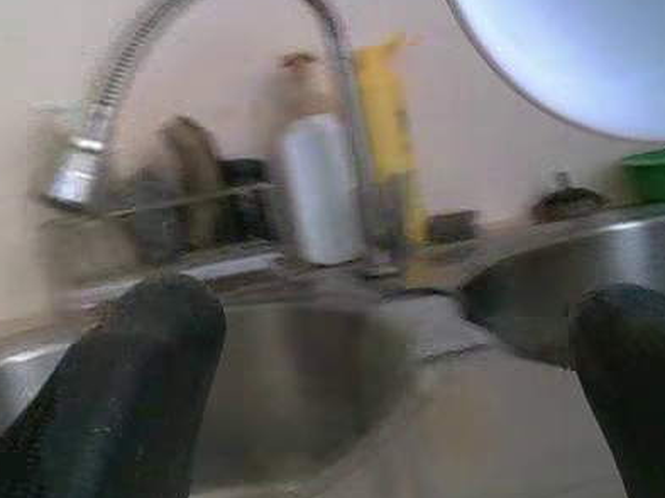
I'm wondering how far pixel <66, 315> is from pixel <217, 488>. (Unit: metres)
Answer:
0.191
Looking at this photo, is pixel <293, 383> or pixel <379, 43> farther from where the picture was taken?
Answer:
pixel <379, 43>
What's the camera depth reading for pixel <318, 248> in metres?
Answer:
0.598
